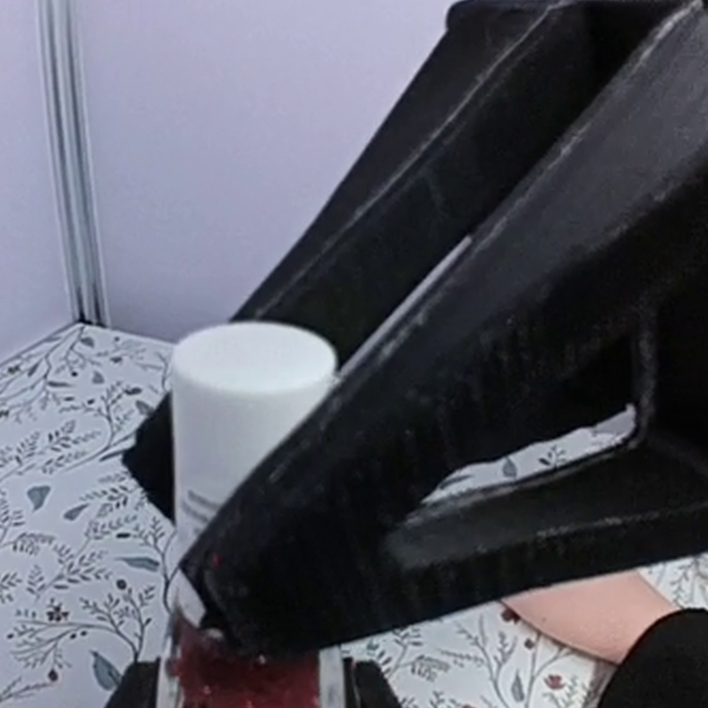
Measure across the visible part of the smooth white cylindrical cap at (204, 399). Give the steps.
Physical span ≈ 1.2 cm
Edges: (170, 368), (265, 454)
Span in pixels = √((265 - 170)² + (454 - 368)²) = 128 px
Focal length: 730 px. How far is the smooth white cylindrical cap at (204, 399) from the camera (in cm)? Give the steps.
Distance from the camera = focal length × physical span / span in pixels = 730 × 1.2 / 128 = 6.8 cm
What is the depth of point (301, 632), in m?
0.07
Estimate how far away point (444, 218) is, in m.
0.09
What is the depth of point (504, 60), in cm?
8.4
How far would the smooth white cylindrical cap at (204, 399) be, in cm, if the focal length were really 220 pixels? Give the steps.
Distance from the camera = focal length × physical span / span in pixels = 220 × 1.2 / 128 = 2.1 cm
